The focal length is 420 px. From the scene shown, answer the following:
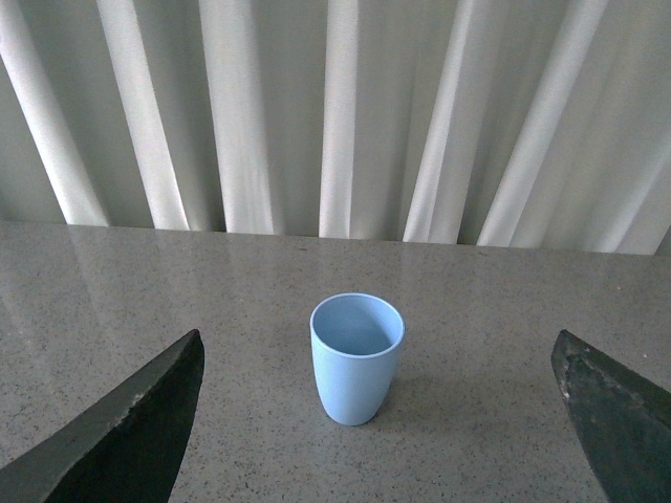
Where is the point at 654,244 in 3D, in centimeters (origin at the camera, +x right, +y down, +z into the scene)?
(50.0, -2.1, 64.8)

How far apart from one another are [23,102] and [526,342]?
0.73 meters

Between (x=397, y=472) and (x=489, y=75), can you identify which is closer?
(x=397, y=472)

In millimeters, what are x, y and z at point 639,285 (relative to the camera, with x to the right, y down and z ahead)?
(432, 39, 589)

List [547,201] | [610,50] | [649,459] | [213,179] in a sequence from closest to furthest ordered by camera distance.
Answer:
[649,459], [610,50], [547,201], [213,179]

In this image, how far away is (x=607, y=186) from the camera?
0.62 m

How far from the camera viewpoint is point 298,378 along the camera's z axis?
42.9 centimetres

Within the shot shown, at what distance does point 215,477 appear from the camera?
338 millimetres

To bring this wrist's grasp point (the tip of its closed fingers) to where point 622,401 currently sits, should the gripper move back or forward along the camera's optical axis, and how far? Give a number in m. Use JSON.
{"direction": "back", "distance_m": 0.024}

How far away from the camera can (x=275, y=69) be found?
1.800 feet

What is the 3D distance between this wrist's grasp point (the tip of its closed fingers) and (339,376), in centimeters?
24.0

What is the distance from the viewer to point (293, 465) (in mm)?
349

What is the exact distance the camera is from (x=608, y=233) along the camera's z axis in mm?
652

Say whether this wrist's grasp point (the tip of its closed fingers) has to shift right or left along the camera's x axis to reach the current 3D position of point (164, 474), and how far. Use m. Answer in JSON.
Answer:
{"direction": "left", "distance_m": 0.043}

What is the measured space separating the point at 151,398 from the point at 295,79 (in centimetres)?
56.2

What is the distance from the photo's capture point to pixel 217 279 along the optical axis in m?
0.57

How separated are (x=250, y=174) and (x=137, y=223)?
250 millimetres

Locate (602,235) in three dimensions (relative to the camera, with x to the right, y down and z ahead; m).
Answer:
(0.426, -0.037, 0.661)

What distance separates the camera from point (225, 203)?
660mm

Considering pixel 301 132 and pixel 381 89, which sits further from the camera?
pixel 301 132

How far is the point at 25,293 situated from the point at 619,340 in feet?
2.43

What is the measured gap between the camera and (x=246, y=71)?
1.740 feet

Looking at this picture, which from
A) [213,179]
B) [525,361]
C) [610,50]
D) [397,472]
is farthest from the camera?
[213,179]

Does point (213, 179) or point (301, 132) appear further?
point (213, 179)

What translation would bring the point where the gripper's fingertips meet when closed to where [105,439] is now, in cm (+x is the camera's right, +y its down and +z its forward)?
(-4.5, 0.7, -3.7)

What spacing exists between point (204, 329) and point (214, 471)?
0.18m

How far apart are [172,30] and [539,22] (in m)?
0.47
